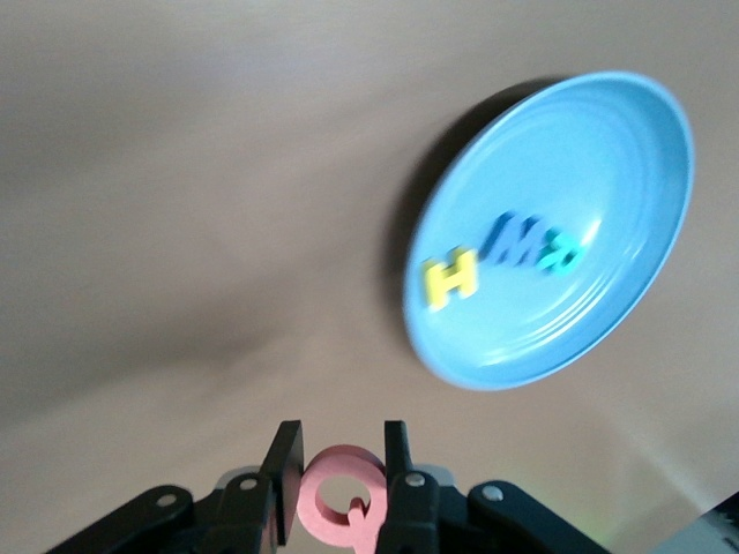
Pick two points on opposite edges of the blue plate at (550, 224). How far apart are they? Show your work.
Physical size ≈ 19.3 cm
Edges: (430, 367), (665, 90)
Apparent size = √((665 - 430)² + (367 - 90)²) = 363 px
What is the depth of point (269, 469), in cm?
12.5
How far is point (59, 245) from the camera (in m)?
0.180
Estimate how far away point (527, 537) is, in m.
0.092
